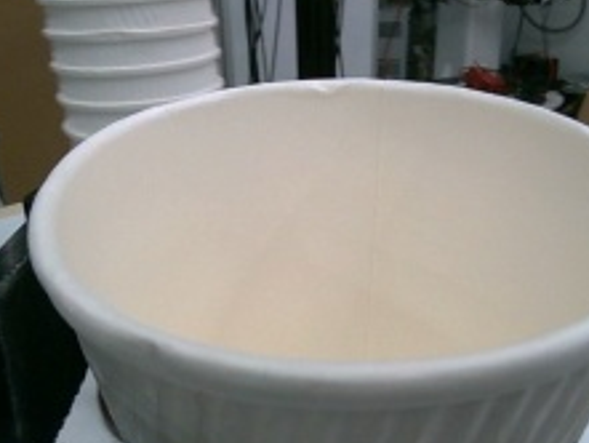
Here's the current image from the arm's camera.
depth reading for the point at (361, 121)	0.10 m.
the point at (414, 20) z distance from camera	3.31 m.
camera depth of the point at (491, 44)	3.15 m.
lens-to-point at (67, 374) distance	0.09 m.
farther from lens, the point at (43, 142) or the point at (3, 297)	The point at (43, 142).
